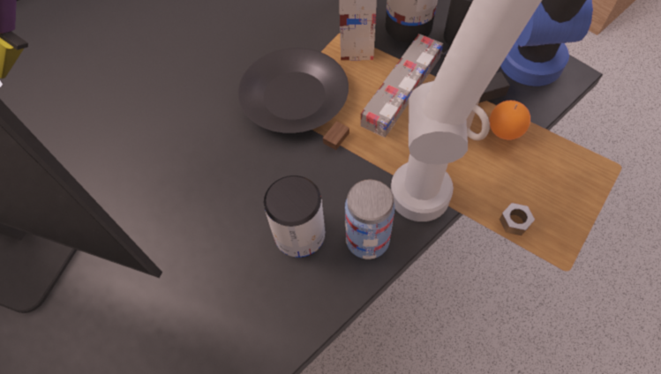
If I'm looking through this camera, how far away is the spot at pixel x=428, y=23?
=> 88.6 centimetres.
How far does the nut at x=520, y=213 lie from the point of view of this shot?
=> 71.8 centimetres.
What depth would a depth sensor at the camera report for the box at x=401, y=86?
=> 81.4 centimetres.
I need the actual distance from the box at x=401, y=86 to the spot at pixel x=514, y=251, not the on-screen one.
=> 78.0 centimetres.
Camera distance of the spot at pixel x=390, y=100?
=> 80.0 centimetres.
I need to know which is nearer the camera, the spot at pixel x=298, y=177 or the block at x=336, y=135.
=> The spot at pixel x=298, y=177.
How much distance separates the camera from the spot at pixel x=396, y=145?
=> 79.8 centimetres.
Which of these is closer to the viewer: the spot at pixel x=514, y=251 or the spot at pixel x=29, y=250?
=> The spot at pixel x=29, y=250.
